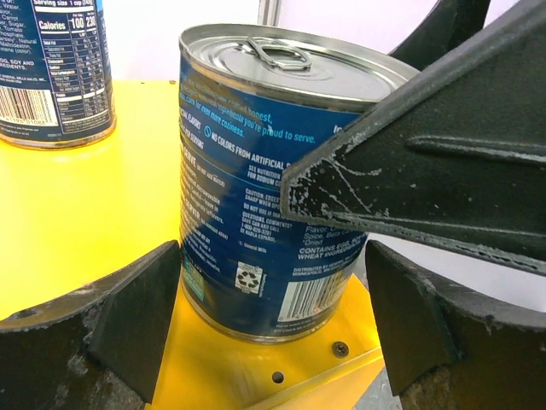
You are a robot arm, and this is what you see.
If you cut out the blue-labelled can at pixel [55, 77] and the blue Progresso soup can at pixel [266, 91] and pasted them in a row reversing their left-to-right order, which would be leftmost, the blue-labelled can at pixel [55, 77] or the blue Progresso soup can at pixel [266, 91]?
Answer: the blue Progresso soup can
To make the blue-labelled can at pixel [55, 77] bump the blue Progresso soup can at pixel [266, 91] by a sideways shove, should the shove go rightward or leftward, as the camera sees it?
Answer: rightward
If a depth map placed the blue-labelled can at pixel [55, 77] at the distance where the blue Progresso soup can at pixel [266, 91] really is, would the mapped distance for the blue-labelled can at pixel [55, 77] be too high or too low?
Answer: too low
